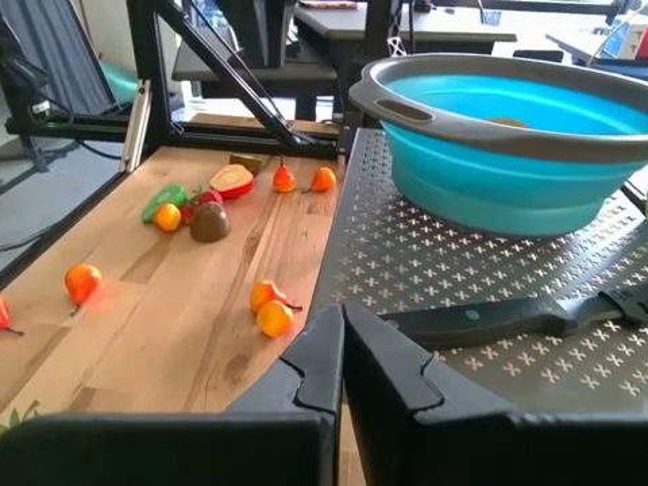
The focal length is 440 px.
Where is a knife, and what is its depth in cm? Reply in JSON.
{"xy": [473, 324], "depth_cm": 19.3}
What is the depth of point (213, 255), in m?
0.48
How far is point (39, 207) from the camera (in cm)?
217.7
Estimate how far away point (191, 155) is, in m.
0.71
